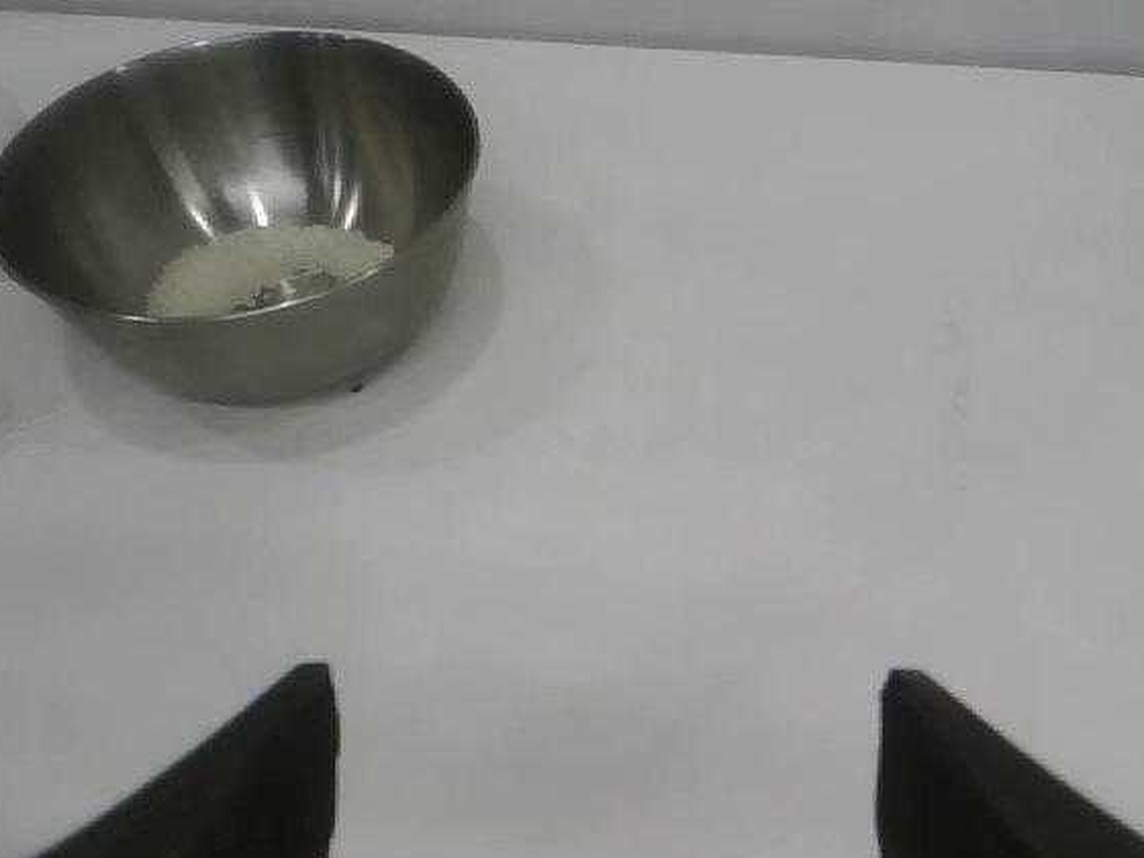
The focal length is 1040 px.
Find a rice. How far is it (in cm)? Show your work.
Position in the image: (264, 268)
Endpoints: (151, 291), (381, 241)
Apparent span = sqrt((381 - 151)^2 + (291 - 241)^2) = 235 px
Physical span: about 10.5 cm
Distance from the camera = focal length * physical span / apparent span = 1040 * 10.5 / 235 = 46.5 cm
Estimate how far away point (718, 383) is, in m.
0.45
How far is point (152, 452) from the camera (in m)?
0.43
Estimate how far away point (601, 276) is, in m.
0.50
